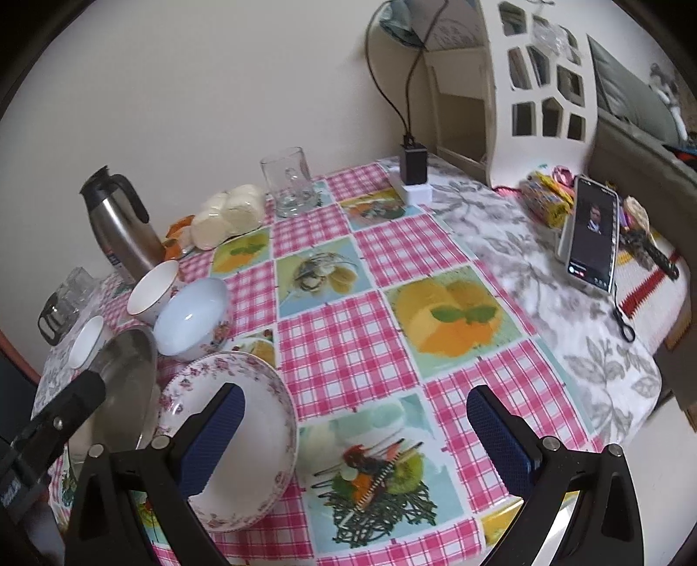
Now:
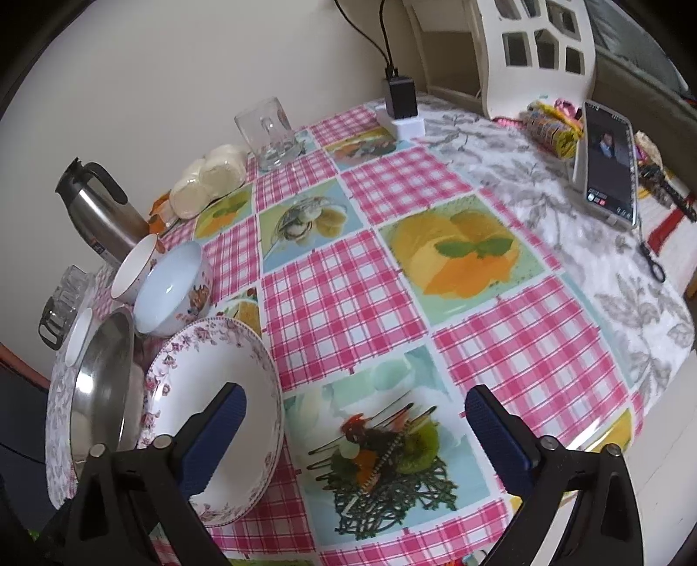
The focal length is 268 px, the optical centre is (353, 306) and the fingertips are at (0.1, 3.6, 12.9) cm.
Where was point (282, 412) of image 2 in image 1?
[296, 439]
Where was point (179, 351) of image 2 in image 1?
[196, 376]
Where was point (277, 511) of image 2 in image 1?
[281, 523]
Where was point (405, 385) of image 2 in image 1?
[398, 424]
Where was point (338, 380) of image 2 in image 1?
[343, 417]
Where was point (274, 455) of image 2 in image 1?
[285, 474]
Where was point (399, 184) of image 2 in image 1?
[405, 250]
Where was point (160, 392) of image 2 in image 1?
[174, 410]
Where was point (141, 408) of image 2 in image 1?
[155, 423]
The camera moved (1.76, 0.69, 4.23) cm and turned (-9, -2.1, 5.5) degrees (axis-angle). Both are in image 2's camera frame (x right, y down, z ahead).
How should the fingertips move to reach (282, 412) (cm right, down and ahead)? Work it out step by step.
In image 1: (296, 439)
Lens distortion: large, but it mostly cancels out here
Corrected for the turn = (296, 439) rotated by (9, 2.1, -5.5) degrees = (320, 393)
Parallax in x = 320 - 282 = 38 px
Pixels from centre = 320 - 353 = -33 px
Depth = (focal length * move right - pixels from centre * move ahead) / parallax = (268 * 1.76 - (-33) * 4.23) / 38 = (471.68 - (-139.59)) / 38 = 611.27 / 38 = 16.1 cm
Right of the camera ~ -4.6 cm
Down from the camera ~ 6.9 cm
Offset = (right, down, depth) - fingertips = (-4.6, 6.9, 16.1) - (0.1, 3.6, 12.9) = (-4.7, 3.3, 3.2) cm
Between the fingers? no
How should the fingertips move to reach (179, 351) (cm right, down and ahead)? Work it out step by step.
In image 1: (196, 376)
Lens distortion: too large to triangulate
Estimated depth ~ 22.1 cm
Right of the camera ~ -17.1 cm
Down from the camera ~ 4.4 cm
Offset = (right, down, depth) - fingertips = (-17.1, 4.4, 22.1) - (0.1, 3.6, 12.9) = (-17.2, 0.8, 9.2) cm
Between the fingers? no
